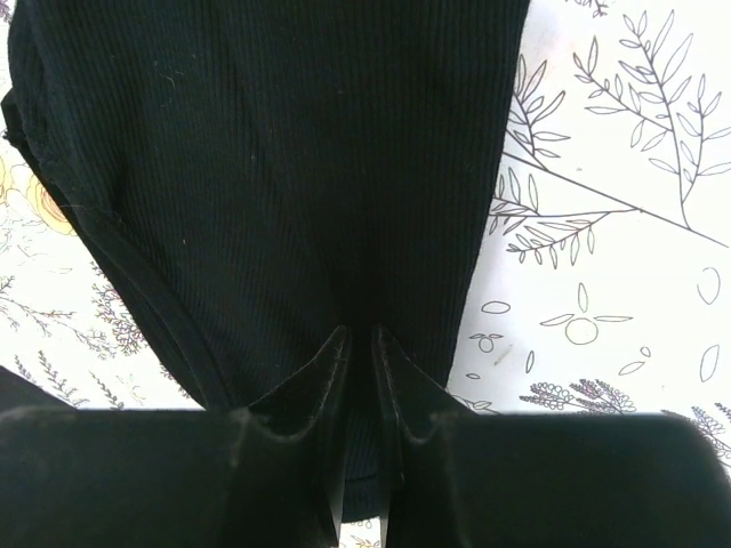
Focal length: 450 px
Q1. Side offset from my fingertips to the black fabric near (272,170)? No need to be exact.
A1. 25 mm left

